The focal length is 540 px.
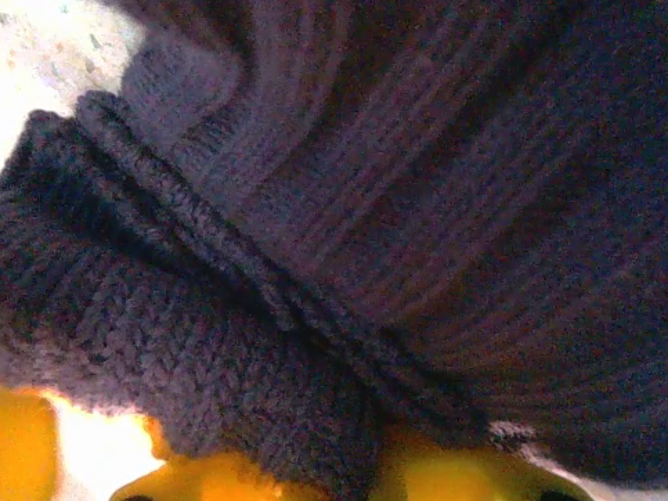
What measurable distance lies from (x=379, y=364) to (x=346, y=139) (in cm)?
3.2

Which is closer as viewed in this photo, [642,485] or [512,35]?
[512,35]

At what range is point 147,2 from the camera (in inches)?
2.48

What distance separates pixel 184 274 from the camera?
7.6cm

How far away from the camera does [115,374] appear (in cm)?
6.5

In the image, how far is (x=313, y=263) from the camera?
0.071 metres

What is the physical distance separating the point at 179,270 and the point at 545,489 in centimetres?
5.4

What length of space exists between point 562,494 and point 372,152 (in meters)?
0.045

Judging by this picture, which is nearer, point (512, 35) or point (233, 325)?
point (512, 35)

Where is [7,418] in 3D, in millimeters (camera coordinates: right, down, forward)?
(-40, 20, 66)

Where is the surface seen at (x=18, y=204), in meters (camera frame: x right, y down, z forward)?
(-0.044, -0.006, 0.075)

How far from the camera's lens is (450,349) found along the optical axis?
0.233 ft

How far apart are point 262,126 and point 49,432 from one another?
0.048m

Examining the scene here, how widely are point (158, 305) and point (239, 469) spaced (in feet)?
0.080

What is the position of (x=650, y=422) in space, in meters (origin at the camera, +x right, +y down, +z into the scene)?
(0.040, 0.022, 0.068)

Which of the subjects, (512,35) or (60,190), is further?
(60,190)

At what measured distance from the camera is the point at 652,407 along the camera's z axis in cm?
6.6

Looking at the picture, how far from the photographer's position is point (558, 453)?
7.9 centimetres

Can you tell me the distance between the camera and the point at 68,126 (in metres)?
0.082

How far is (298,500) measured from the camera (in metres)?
0.064
